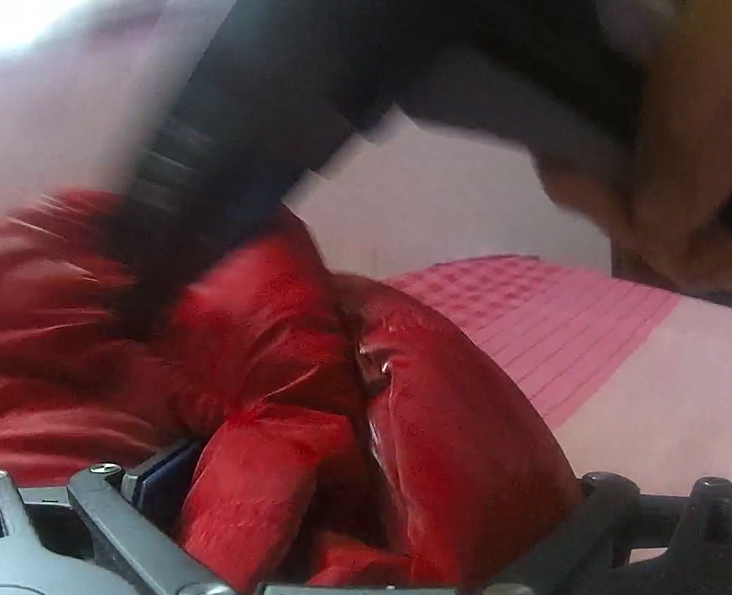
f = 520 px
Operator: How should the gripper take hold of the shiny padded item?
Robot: Gently, by a thick fold
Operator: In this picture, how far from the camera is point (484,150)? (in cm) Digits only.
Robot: 66.7
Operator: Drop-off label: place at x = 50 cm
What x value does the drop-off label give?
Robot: The label gives an x value of 50 cm.
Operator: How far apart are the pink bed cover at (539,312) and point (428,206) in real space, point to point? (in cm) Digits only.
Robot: 21.9
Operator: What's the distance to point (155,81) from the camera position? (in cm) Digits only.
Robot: 44.0
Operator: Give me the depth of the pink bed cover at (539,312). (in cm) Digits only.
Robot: 46.1
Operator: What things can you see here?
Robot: I can see a red puffy item, a pink and white cloth, a blurry dark object, part of a hand and the gripper's grey parts.
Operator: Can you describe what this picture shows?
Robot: A shiny red puffy item lies in front of a gripper on a pink and white patterned cloth, with a blurry dark shape and part of a hand above it.
